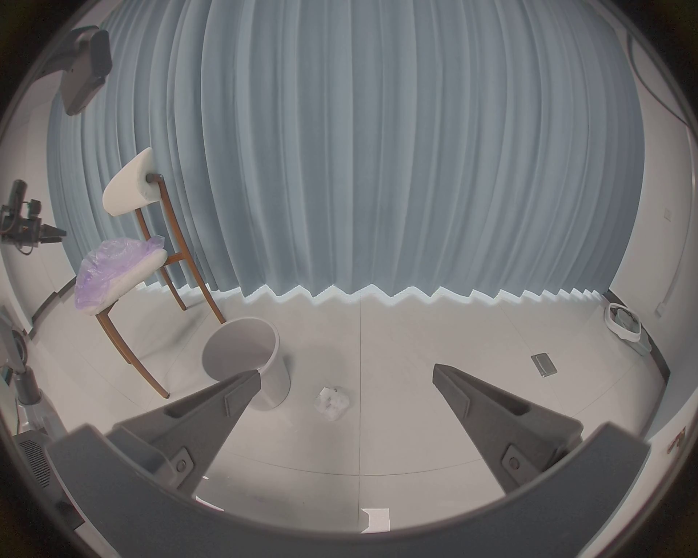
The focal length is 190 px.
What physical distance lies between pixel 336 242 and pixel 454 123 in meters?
0.660

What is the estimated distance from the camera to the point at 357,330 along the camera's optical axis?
75.1 centimetres

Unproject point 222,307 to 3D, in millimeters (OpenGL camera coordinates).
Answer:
(-661, -139, -878)

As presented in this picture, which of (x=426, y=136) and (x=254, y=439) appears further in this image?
(x=426, y=136)

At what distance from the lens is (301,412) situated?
478 mm

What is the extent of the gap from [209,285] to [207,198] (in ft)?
1.662

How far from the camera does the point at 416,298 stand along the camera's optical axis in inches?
35.03

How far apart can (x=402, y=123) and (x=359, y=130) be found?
14.8cm

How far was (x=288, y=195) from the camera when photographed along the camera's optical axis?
28.63 inches

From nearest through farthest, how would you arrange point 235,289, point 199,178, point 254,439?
point 254,439, point 199,178, point 235,289

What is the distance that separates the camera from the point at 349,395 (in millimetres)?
521

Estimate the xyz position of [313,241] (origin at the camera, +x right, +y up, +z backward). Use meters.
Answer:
(-0.146, 0.162, -0.771)

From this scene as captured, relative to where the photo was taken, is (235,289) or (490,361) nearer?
(490,361)

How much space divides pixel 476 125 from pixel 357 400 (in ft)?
3.278

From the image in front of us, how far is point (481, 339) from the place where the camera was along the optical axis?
2.170 ft

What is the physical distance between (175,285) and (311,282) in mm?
923

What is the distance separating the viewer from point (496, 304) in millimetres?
818

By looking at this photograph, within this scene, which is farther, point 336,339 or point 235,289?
point 235,289

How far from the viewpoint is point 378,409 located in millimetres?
484

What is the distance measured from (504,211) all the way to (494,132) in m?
0.327

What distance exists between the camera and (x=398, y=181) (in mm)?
629

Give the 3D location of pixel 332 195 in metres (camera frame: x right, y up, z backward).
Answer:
(-0.064, 0.341, -0.716)

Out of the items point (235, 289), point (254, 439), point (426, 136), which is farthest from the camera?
point (235, 289)
